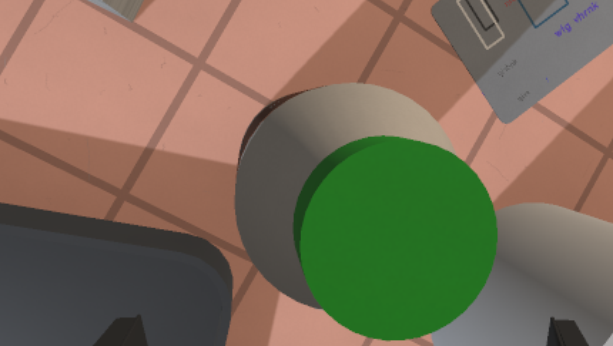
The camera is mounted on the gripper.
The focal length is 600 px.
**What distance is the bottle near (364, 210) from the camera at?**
About 8.6 centimetres from the camera.

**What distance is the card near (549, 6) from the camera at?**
About 21.8 centimetres from the camera.

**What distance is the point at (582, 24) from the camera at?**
About 22.0 centimetres from the camera.

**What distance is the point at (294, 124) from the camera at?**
About 11.5 centimetres from the camera.

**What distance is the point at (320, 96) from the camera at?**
About 12.0 centimetres from the camera.

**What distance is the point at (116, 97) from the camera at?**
About 20.9 centimetres from the camera.

